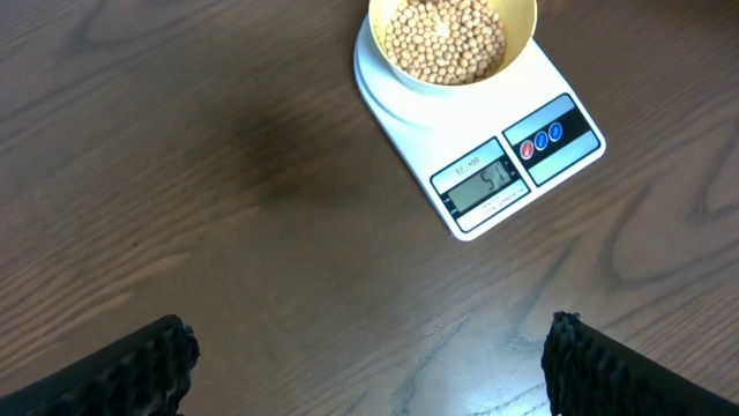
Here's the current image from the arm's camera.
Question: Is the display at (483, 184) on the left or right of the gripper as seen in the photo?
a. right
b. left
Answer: a. right

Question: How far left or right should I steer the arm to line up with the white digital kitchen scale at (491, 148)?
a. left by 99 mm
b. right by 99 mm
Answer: b. right by 99 mm

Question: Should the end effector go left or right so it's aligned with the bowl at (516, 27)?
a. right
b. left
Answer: a. right

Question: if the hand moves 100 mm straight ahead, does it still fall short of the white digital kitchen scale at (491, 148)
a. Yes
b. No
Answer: a. Yes

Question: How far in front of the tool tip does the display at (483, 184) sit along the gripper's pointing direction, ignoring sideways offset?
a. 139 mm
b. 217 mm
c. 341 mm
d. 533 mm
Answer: b. 217 mm

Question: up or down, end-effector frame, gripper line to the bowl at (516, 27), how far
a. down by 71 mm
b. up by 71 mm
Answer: b. up by 71 mm

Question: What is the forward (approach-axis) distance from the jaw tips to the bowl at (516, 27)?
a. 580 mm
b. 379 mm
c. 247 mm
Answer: c. 247 mm

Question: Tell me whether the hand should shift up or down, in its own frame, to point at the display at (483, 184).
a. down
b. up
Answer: a. down

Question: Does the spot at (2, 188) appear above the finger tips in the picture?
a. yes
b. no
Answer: a. yes

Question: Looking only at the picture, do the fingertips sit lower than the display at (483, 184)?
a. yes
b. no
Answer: a. yes

